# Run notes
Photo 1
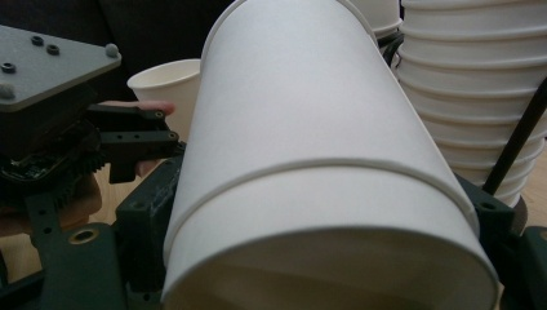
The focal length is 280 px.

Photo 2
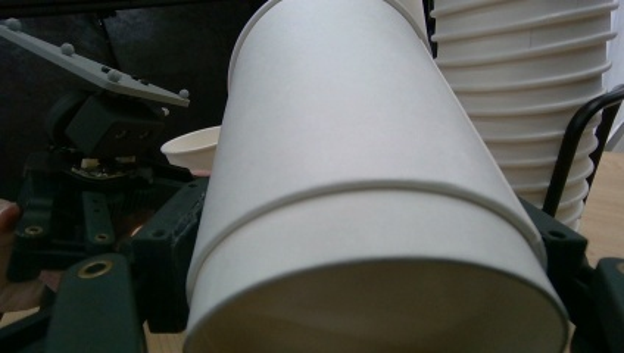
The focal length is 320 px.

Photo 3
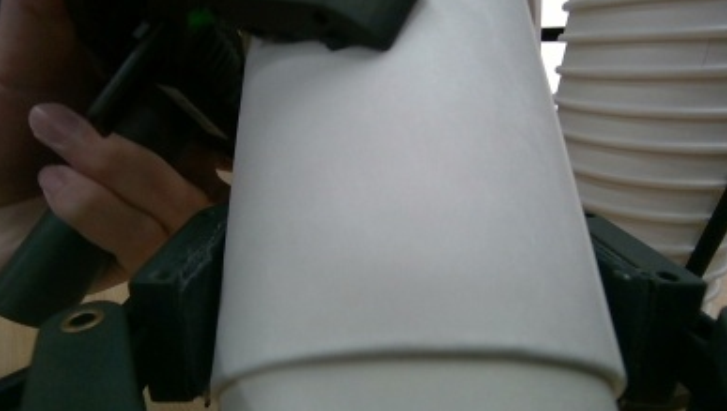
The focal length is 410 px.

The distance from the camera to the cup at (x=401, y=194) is 2.4 inches.
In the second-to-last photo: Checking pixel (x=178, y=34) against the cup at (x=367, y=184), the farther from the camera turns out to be pixel (x=178, y=34).
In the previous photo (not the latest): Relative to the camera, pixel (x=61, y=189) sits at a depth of 6.2 inches.
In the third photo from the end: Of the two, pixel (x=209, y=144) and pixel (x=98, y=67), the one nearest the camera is pixel (x=209, y=144).
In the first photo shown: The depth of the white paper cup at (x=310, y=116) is 2.3 inches.
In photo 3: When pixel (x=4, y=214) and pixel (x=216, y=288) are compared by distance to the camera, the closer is pixel (x=216, y=288).
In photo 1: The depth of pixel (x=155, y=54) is 44.3 inches.
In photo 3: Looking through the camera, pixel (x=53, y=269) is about 4.6 inches away.
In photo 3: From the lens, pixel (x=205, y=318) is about 2.8 inches away.
